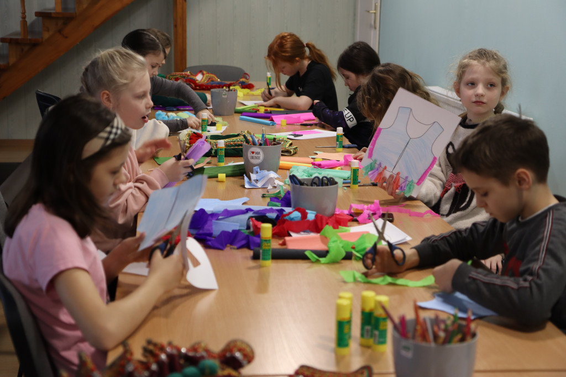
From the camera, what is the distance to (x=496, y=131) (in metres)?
1.20

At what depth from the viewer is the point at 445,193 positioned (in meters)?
2.06

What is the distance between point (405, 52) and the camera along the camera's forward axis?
209 inches

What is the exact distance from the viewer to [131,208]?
171cm

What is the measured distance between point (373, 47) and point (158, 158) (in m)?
4.55

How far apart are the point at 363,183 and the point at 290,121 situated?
4.10 feet

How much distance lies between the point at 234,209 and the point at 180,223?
0.46 metres

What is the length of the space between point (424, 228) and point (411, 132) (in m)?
0.35

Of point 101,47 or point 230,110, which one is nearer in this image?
point 230,110

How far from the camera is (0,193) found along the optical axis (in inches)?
64.6

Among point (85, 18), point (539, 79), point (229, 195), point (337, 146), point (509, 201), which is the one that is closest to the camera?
point (509, 201)

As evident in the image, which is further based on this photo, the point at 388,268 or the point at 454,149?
the point at 454,149

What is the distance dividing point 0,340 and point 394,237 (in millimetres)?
1879

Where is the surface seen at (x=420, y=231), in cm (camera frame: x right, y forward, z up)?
(37, 155, -12)

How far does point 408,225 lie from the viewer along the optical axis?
1604mm

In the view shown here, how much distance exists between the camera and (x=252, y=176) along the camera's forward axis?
1.98 m

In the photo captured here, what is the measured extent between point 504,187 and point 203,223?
74 cm

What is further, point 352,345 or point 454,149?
point 454,149

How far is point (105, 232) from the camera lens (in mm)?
1725

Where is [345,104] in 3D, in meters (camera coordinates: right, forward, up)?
(0.74, 6.84, 1.00)

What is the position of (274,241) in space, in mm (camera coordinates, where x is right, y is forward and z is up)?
(-22, 1472, -138)

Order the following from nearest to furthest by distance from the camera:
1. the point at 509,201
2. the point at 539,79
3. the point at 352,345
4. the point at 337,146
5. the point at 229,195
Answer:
the point at 352,345 < the point at 509,201 < the point at 229,195 < the point at 337,146 < the point at 539,79

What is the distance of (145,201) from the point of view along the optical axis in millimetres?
1753
